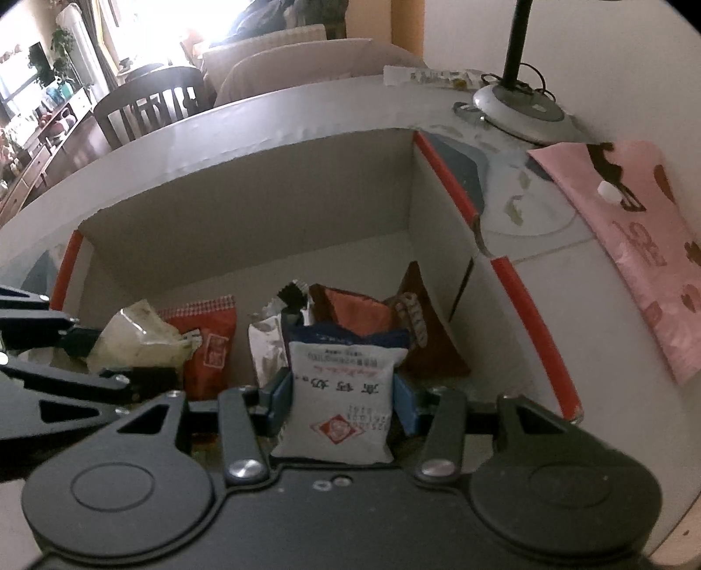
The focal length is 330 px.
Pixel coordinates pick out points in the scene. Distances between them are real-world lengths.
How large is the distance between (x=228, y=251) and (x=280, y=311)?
0.098 m

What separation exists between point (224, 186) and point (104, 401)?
0.165 metres

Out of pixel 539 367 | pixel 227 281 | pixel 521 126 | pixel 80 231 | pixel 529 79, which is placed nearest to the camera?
pixel 539 367

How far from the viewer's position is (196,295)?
0.273 m

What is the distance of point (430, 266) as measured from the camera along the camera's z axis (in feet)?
0.820

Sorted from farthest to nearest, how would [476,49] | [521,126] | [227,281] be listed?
[476,49]
[521,126]
[227,281]

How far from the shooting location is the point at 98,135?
8.036 ft

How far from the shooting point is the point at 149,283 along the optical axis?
0.863 ft

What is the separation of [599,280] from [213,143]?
52.3cm

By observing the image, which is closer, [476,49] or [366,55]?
[366,55]

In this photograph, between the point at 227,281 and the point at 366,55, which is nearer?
the point at 227,281

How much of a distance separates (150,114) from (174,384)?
319.1cm

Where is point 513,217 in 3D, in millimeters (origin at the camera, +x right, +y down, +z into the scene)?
(176, -85, 299)

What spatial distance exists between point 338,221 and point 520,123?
0.334m

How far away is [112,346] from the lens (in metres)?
0.145

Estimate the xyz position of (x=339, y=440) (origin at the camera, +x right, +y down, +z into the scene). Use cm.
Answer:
(-0.2, 5.9, 12.7)

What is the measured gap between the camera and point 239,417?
7.7 centimetres

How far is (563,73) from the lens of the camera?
1.333 feet

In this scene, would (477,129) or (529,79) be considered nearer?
(477,129)

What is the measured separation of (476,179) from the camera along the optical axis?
331mm

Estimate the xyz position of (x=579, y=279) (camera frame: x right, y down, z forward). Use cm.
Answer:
(22.8, -1.9, 25.6)

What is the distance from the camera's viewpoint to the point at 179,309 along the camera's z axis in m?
0.222

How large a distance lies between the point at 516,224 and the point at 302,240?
214 mm
